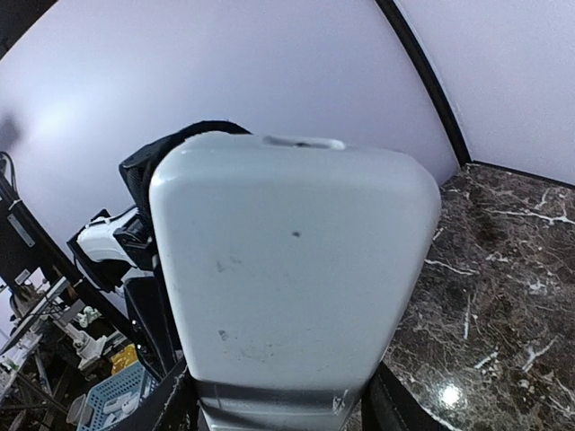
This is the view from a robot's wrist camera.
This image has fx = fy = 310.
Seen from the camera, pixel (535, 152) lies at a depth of 50.0 cm.
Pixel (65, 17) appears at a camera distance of 47.5 cm.
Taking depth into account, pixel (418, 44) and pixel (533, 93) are 32.6 cm apart.
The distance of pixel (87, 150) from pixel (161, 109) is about 19.0 cm.
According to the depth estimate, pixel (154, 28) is 53.6 cm from the camera.
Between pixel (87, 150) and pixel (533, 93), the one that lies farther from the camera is pixel (87, 150).
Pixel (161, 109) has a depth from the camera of 59.2 cm.
